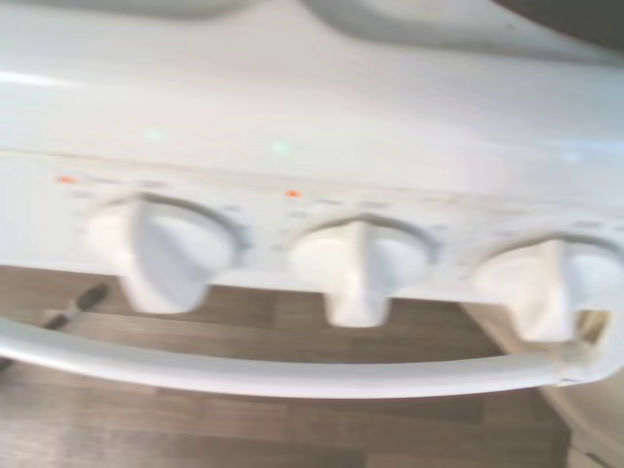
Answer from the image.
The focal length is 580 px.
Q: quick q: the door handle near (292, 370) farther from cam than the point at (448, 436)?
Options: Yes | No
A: No
